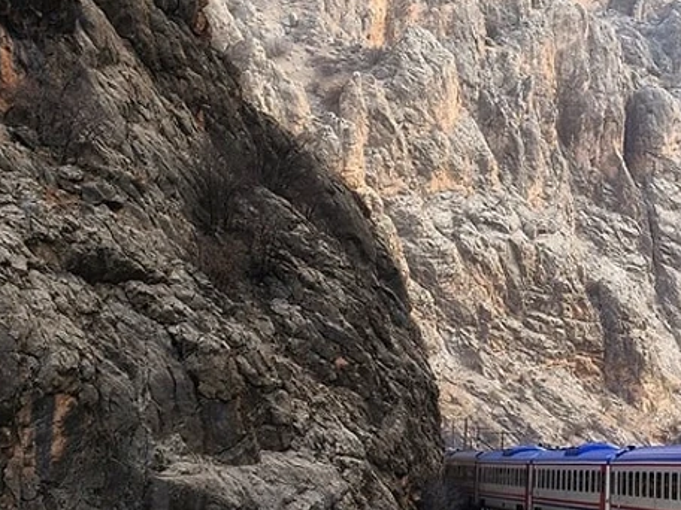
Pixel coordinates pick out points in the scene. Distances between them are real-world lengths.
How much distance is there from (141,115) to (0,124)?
7150 millimetres

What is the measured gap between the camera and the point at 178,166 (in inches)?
2870

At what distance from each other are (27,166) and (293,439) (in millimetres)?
15055

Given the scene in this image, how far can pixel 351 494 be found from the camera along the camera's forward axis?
66104mm

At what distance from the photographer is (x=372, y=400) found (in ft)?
244

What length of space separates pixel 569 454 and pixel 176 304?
16.5m

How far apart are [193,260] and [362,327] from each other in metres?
10.4

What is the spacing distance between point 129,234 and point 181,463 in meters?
9.77

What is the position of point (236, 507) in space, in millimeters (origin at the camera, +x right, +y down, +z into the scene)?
(-3881, 9464, 61589)

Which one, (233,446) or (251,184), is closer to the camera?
(233,446)

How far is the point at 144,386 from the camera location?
6189cm

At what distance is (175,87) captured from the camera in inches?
3071

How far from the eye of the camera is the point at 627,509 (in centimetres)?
5259

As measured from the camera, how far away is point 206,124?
79.0 m

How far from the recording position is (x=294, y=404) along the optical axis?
6729 cm

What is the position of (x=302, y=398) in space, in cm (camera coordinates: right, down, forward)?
(-158, 596, 6838)

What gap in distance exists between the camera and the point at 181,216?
232ft

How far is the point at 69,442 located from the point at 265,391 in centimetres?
948

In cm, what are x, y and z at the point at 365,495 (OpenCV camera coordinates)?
(101, 990, 6780)
